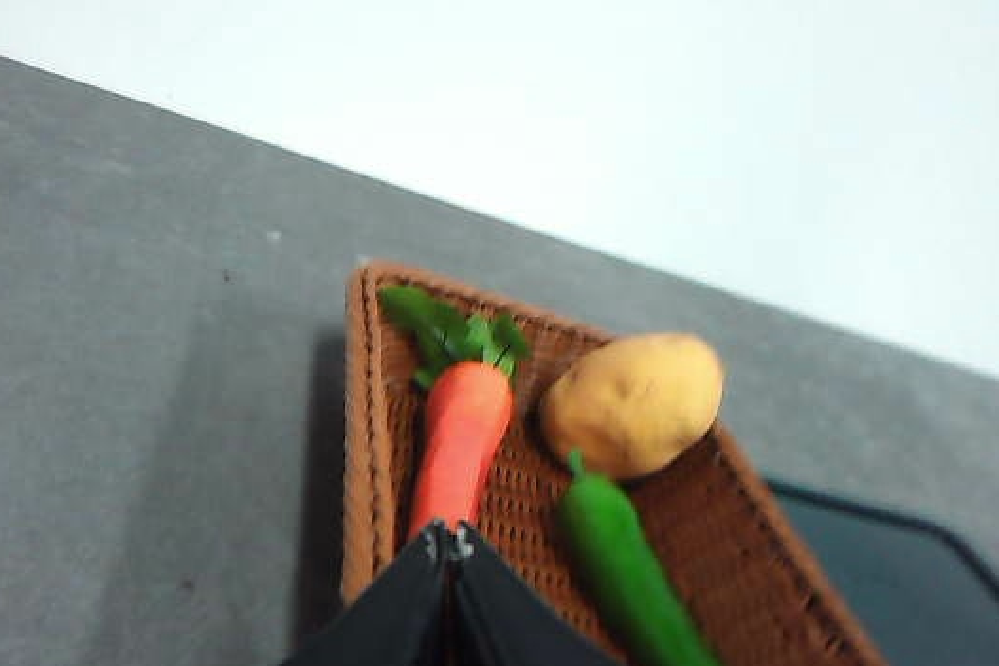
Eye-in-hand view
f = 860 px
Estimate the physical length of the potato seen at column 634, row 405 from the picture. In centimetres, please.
~9.2 centimetres
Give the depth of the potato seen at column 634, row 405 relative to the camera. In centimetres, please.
~39.3 centimetres
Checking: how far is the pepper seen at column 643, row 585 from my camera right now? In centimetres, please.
~33.1 centimetres
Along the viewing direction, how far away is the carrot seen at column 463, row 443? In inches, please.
~13.9 inches
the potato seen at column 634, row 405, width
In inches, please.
~2.5 inches
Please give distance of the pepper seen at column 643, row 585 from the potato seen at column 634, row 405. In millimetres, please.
~92 millimetres
